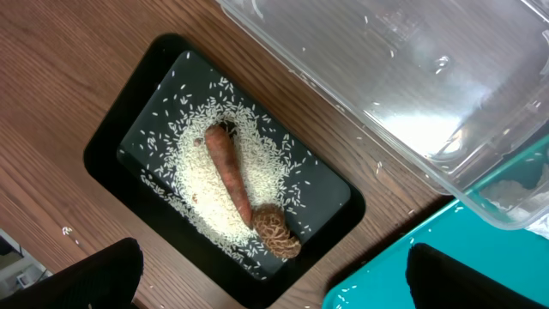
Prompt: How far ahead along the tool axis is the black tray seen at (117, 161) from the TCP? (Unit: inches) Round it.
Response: 9 inches

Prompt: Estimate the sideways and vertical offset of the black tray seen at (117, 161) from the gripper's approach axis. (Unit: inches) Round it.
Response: 8 inches left; 3 inches down

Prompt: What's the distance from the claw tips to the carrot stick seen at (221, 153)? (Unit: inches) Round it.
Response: 8 inches

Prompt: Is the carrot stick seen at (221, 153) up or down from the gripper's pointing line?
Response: down

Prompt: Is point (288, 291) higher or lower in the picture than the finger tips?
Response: lower

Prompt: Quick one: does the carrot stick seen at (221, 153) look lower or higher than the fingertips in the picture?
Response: higher

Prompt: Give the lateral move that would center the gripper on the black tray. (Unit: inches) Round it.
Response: 8 inches left

